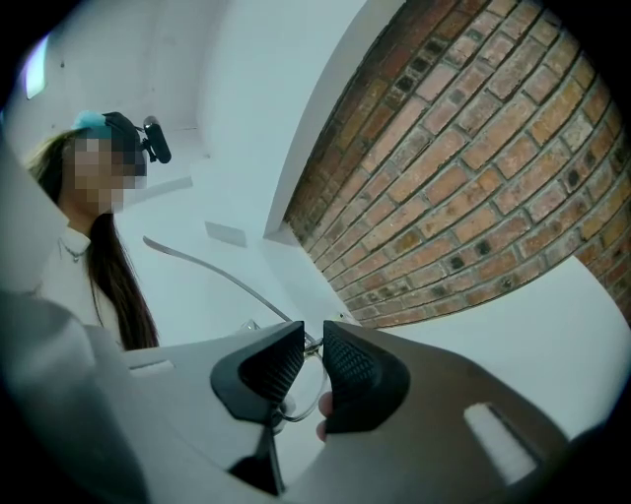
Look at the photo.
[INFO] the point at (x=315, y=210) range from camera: 0.60 m.
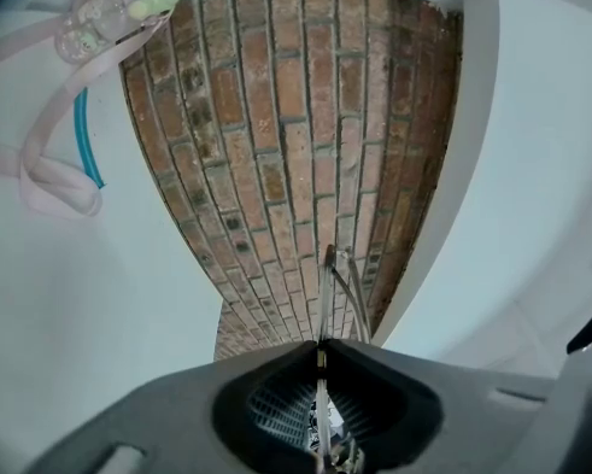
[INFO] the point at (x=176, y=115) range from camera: 0.30 m.
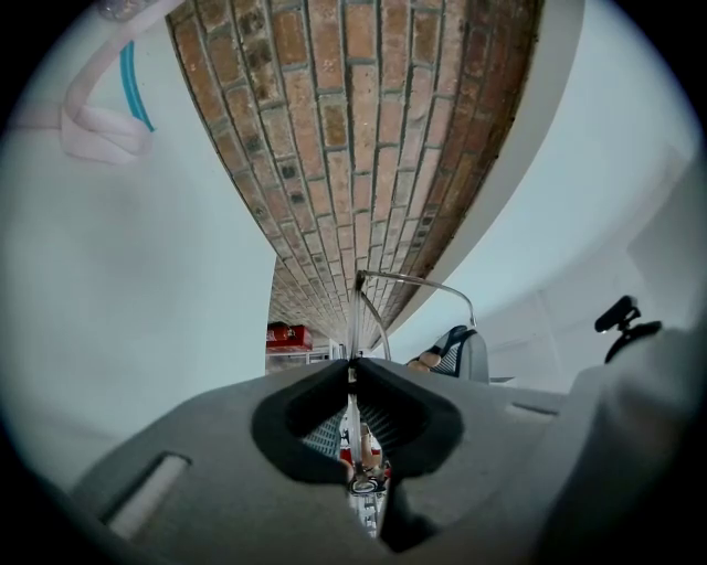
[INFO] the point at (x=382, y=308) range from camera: 1.38 m.
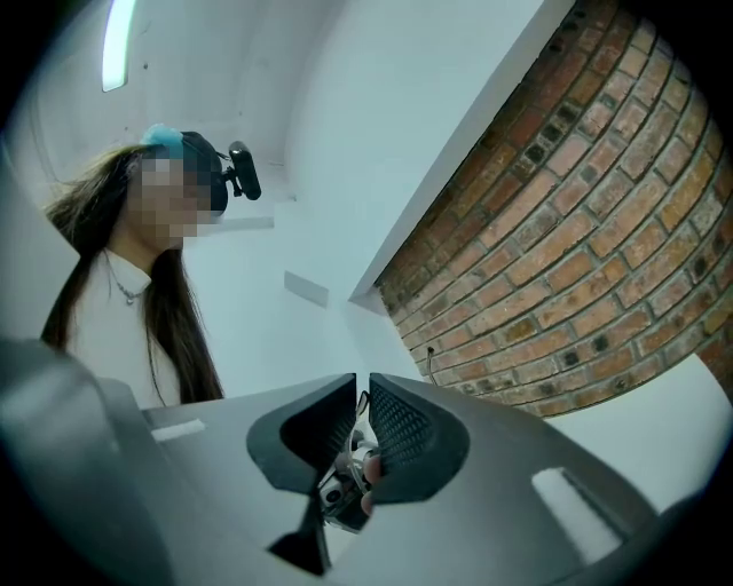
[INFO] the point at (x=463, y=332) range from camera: 0.48 m.
